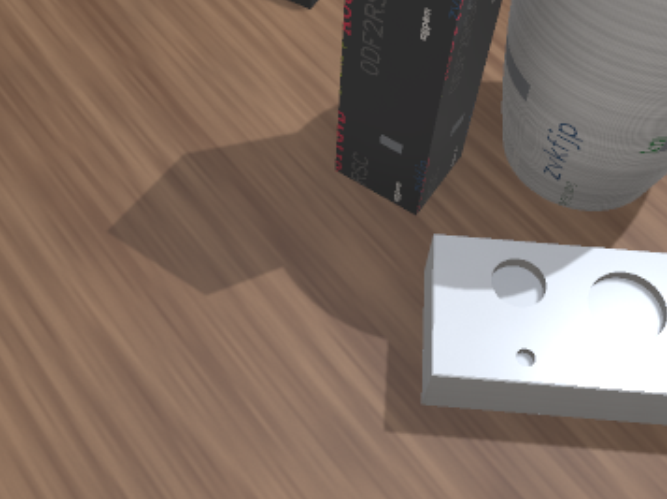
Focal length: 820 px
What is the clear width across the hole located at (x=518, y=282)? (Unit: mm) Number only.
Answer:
18
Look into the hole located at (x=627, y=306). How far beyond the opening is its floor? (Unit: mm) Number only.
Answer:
4
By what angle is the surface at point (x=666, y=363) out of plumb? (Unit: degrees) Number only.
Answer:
90
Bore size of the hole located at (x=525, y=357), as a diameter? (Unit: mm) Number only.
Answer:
6
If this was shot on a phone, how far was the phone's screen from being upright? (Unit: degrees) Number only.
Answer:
58
